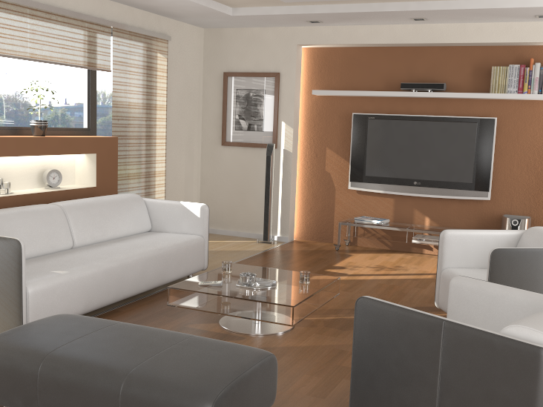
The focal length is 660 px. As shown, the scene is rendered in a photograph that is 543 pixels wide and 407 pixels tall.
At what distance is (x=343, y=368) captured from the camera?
378 cm

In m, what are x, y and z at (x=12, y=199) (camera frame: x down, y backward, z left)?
(-0.03, -5.37, 2.09)

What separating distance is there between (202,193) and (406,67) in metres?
2.91

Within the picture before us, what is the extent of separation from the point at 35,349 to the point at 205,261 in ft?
9.79

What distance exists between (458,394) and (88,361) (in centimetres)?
155

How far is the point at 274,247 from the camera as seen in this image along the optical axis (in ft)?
24.4

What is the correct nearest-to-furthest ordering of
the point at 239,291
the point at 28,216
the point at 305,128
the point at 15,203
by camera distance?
the point at 239,291 < the point at 28,216 < the point at 15,203 < the point at 305,128

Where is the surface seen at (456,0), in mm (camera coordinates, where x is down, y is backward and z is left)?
(-1875, -6069, -1709)

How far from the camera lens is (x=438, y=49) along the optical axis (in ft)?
23.6

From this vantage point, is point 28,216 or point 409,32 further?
point 409,32

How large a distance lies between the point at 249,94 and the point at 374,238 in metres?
2.28

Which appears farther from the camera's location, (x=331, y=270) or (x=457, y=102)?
(x=457, y=102)

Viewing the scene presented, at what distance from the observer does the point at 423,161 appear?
7276mm

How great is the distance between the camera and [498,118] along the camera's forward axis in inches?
276

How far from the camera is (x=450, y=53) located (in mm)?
7144

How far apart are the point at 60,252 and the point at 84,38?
2.20m

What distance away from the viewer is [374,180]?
296 inches

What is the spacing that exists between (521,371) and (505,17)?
4947 millimetres

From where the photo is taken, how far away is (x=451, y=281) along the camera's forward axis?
333 cm

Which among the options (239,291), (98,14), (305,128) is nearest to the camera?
(239,291)

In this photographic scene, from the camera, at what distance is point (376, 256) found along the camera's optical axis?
720cm

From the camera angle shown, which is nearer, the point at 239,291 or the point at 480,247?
the point at 239,291

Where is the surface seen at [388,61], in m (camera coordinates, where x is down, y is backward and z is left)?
(-1.61, -7.43, -1.32)
